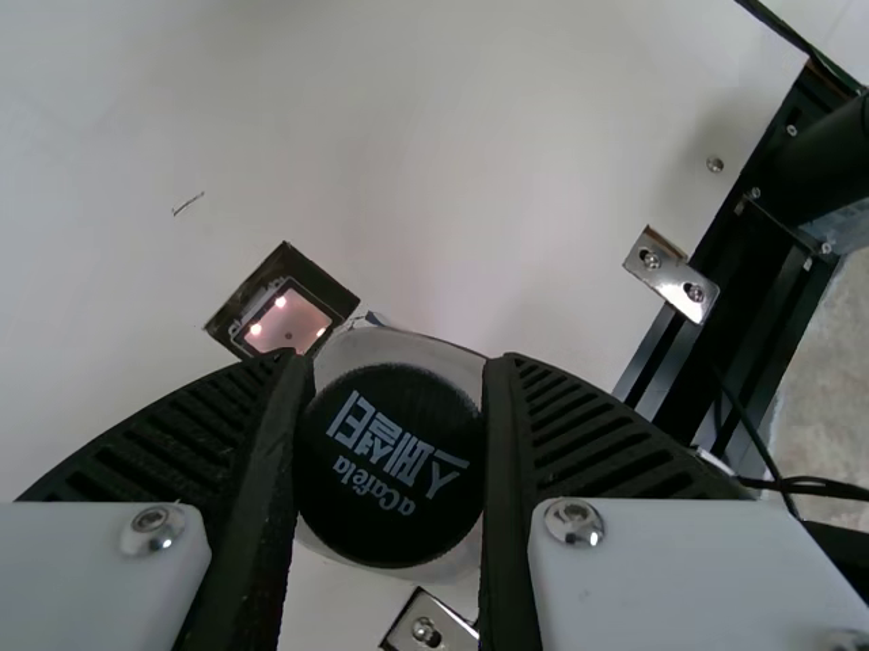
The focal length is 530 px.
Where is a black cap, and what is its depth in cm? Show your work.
Pixel: (390, 440)
Edge pixels: (385, 566), (392, 365)
Apparent size = sqrt((392 - 385)**2 + (566 - 365)**2) = 201 px
Actual size ~ 3.9 cm
Distance = focal length * actual size / apparent size = 530 * 3.9 / 201 = 10.3 cm
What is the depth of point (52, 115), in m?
0.31
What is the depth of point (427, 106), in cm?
35.6
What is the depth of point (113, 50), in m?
0.32
